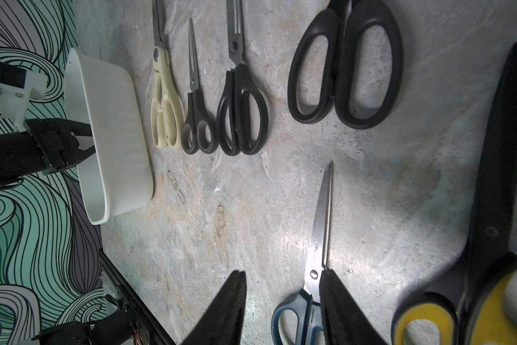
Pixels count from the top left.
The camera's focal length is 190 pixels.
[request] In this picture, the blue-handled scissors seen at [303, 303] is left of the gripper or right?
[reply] Right.
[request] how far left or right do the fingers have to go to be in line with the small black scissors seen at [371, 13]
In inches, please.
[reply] 2 inches right.
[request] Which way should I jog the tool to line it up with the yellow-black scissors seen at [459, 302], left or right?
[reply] Right.
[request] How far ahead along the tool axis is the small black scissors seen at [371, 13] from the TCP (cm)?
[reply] 7 centimeters.
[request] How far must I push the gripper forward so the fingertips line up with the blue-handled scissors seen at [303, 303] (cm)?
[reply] 3 centimeters.
